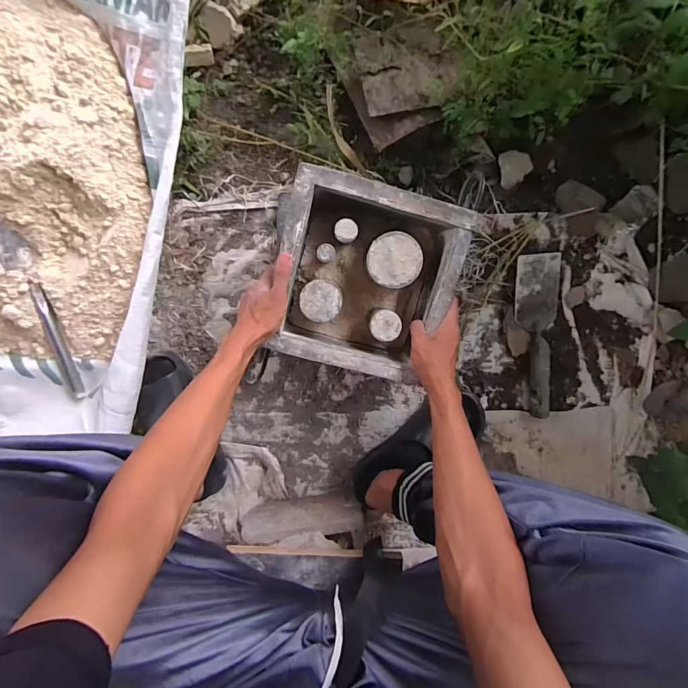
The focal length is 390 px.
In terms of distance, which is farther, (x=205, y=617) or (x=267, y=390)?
(x=267, y=390)

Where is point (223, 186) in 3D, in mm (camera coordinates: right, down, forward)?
(-193, -253, 632)

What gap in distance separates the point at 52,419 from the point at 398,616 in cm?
63.1

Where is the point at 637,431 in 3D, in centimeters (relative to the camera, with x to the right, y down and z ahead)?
(50.8, 15.1, 68.1)

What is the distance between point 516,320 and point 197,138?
0.595 m

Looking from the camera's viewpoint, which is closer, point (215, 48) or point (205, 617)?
point (205, 617)

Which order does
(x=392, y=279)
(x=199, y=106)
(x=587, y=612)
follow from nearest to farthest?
(x=587, y=612) → (x=392, y=279) → (x=199, y=106)

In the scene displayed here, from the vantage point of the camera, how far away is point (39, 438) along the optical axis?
339 millimetres

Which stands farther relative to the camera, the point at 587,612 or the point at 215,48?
the point at 215,48

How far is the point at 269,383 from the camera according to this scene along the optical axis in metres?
0.695

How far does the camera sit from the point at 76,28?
582 millimetres

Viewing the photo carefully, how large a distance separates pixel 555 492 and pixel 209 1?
32.36 inches

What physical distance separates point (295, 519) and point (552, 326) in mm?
538

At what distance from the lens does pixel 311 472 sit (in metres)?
0.713

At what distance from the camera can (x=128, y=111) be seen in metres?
0.602

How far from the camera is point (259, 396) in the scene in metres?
0.697

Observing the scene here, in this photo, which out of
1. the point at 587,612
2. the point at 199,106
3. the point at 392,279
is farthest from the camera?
the point at 199,106

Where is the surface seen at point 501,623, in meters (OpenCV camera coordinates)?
(0.124, 0.220, 0.311)

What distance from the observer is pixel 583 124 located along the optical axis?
23.27 inches

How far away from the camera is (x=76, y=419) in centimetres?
68.0

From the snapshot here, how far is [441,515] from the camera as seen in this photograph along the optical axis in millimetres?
416

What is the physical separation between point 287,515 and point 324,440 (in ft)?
0.449

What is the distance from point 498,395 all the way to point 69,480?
0.618 m
